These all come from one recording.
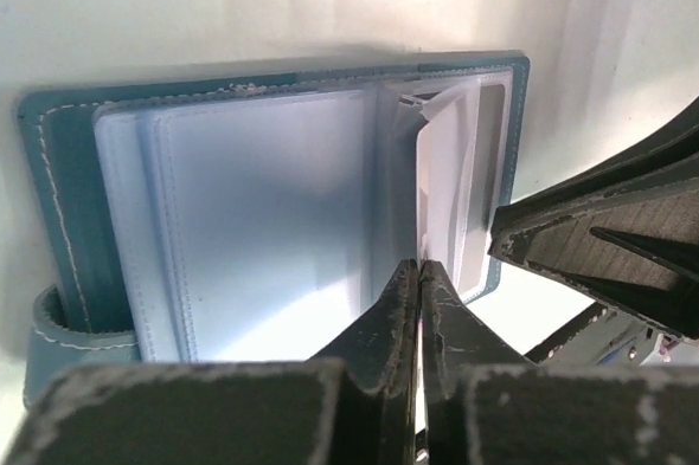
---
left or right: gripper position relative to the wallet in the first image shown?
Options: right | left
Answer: right
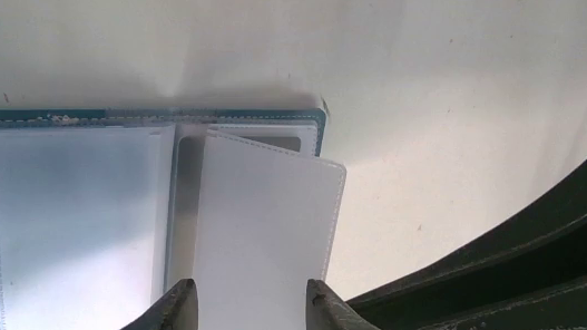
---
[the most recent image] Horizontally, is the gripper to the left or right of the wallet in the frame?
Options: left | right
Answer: right
